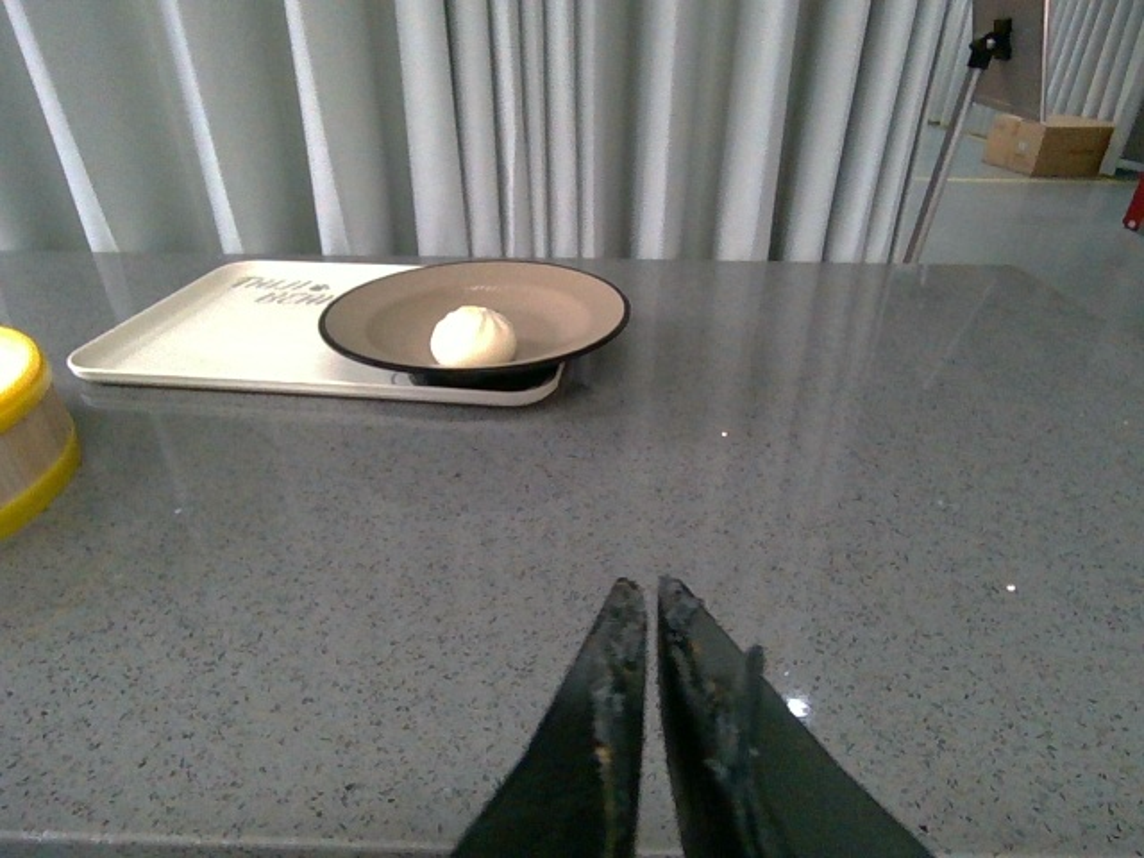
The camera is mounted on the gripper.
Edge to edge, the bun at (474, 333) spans 5.6 centimeters.
